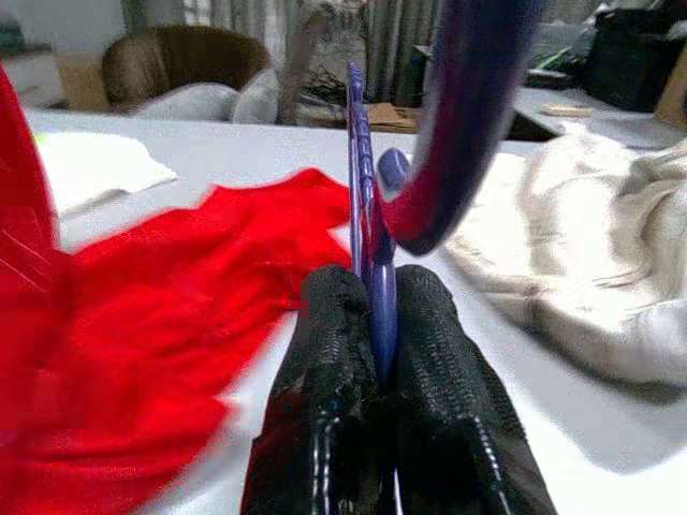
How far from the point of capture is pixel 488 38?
0.062m

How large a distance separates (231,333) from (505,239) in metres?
0.293

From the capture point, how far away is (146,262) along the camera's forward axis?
0.336m

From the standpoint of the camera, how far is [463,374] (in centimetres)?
6.1

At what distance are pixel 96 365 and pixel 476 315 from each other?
276mm

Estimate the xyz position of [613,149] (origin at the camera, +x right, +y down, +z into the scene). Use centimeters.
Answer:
(33.0, -12.7, 53.3)

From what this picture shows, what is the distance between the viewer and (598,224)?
429 mm

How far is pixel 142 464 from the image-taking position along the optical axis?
0.214 meters

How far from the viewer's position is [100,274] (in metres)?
0.324

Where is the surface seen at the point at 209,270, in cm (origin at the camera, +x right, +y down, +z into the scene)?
(-10.6, 1.4, 34.3)

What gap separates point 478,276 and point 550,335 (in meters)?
0.081

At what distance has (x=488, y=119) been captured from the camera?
64 millimetres

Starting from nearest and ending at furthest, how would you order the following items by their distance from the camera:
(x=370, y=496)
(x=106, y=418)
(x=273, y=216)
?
(x=370, y=496), (x=106, y=418), (x=273, y=216)

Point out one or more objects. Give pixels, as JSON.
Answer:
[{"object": "hanger wire", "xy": [370, 269]}]

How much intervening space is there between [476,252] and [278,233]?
0.189 meters

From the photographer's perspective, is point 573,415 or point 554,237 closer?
point 573,415

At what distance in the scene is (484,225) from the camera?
0.463m
